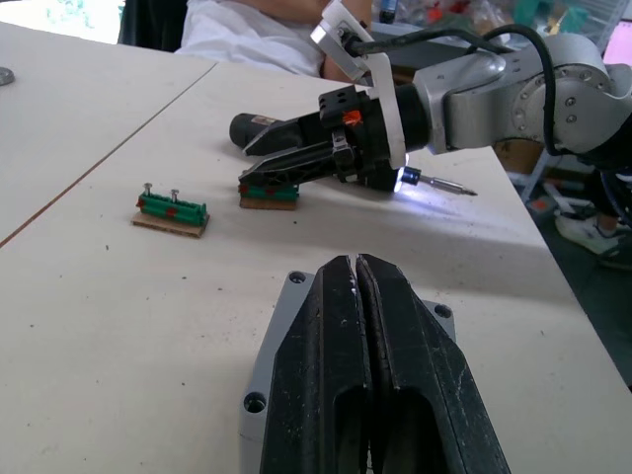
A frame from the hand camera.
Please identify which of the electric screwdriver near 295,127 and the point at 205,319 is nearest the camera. point at 205,319
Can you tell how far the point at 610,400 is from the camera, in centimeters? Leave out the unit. 21.5
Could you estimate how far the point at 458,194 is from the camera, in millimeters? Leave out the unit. 380
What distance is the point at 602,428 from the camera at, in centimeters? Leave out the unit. 20.1
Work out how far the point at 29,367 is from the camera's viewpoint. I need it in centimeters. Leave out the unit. 18.5
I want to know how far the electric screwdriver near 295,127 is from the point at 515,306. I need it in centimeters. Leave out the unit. 21.2
